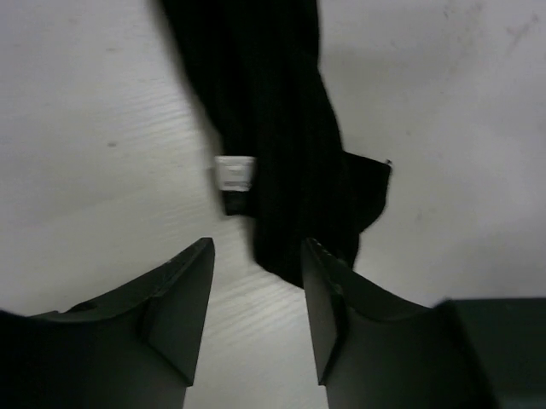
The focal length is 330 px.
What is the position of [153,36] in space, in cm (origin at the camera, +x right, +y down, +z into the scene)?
(-6.1, -9.4, 17.8)

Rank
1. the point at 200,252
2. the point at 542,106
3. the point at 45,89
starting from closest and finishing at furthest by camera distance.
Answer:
the point at 200,252
the point at 45,89
the point at 542,106

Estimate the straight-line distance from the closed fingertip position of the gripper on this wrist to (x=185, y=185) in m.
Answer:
0.061

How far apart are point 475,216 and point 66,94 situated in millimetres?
291

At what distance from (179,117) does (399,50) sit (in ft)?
0.537

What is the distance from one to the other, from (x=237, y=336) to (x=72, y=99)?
0.157 meters

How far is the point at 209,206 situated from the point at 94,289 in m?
0.073

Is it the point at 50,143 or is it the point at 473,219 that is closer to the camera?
the point at 50,143

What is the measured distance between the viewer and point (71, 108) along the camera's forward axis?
16.5 centimetres

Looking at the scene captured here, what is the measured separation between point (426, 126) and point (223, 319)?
0.648ft

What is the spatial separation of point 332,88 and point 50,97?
0.160 metres

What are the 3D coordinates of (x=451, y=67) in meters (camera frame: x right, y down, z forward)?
(0.141, -0.108, 0.252)

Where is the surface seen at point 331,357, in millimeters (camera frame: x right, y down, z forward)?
(16, 37, 82)

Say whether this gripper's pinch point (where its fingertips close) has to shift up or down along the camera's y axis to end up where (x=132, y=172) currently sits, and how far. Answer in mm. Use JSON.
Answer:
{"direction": "up", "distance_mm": 36}

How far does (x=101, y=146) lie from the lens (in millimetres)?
170

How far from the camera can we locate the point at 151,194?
0.179m

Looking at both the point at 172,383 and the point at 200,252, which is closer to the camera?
the point at 172,383

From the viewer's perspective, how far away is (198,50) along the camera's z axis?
17.8cm

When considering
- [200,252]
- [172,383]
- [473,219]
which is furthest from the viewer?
[473,219]

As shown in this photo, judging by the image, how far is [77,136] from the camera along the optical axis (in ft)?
0.546

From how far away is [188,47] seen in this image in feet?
0.581

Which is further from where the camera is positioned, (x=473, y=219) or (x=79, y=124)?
(x=473, y=219)

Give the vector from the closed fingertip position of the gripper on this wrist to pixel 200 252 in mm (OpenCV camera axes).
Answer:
(-20, -1, -26)

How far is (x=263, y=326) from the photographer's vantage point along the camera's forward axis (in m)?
0.201

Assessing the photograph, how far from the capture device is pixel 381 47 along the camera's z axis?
0.752ft

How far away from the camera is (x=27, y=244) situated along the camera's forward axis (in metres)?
0.160

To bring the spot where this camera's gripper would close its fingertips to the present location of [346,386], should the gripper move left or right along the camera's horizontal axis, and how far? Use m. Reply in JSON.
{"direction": "right", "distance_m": 0.022}
